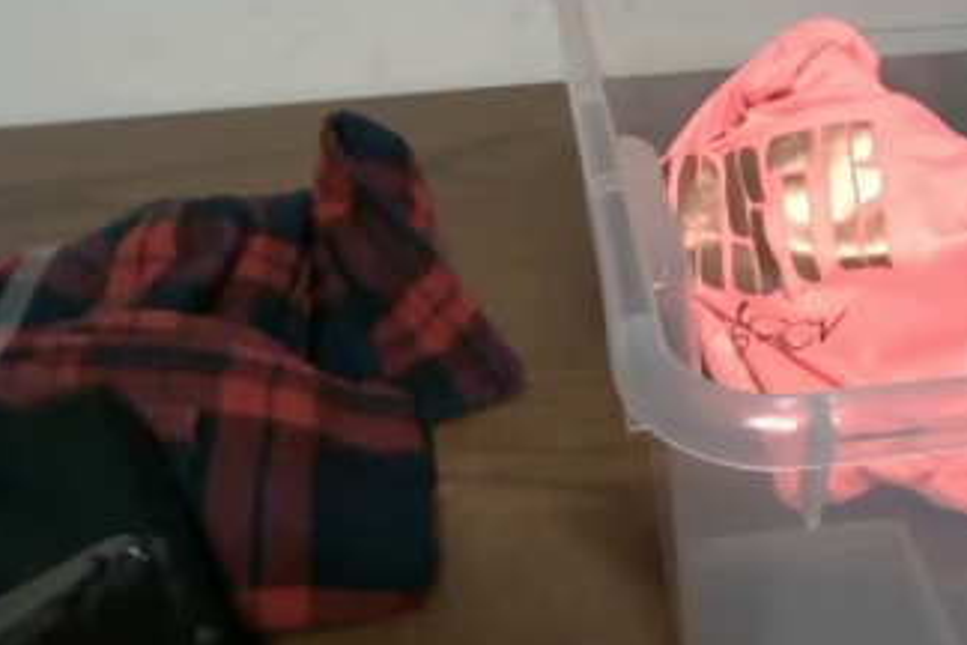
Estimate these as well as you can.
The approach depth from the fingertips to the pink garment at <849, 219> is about 244 mm.
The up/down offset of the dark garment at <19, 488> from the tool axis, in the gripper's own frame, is 96 mm down.
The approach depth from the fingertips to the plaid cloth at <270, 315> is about 219 mm.
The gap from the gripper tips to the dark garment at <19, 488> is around 220 mm.
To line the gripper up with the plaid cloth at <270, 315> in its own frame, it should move 119 mm to the left and 98 mm down.
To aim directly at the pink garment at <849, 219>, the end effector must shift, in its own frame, down.
